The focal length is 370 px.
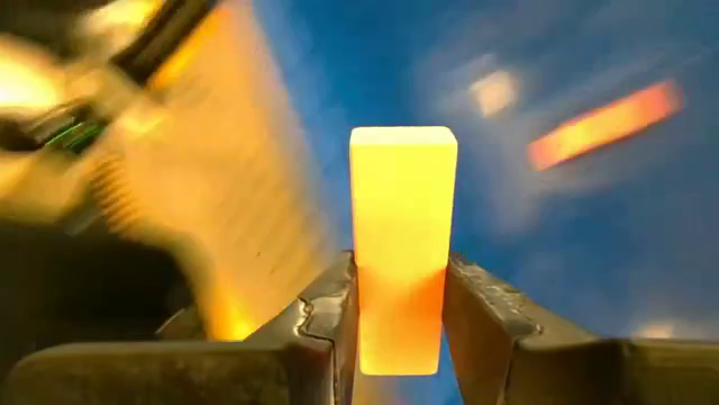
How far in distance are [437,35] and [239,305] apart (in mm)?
404

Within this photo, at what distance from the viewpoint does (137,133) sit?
0.622m

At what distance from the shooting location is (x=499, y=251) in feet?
1.077

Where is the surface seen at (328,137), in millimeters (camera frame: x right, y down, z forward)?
(-45, -79, 427)

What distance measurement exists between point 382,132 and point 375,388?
14.02 inches

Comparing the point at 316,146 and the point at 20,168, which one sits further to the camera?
the point at 20,168

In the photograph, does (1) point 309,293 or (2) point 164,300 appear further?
(2) point 164,300

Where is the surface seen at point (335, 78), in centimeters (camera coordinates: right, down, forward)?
(-3.7, -14.9, 42.7)

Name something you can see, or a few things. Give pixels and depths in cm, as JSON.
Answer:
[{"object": "pink block", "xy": [401, 280], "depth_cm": 9.4}]

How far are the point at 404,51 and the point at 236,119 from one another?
255mm

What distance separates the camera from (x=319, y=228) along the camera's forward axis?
0.426m

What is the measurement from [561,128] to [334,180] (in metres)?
0.234

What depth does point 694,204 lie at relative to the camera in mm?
264

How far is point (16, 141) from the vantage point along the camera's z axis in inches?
25.37

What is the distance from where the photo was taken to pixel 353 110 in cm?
41.2

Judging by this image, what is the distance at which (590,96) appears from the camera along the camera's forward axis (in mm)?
300

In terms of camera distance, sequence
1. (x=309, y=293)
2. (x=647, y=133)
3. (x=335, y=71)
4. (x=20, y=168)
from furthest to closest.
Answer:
(x=20, y=168) → (x=335, y=71) → (x=647, y=133) → (x=309, y=293)

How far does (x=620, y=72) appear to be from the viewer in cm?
29.1
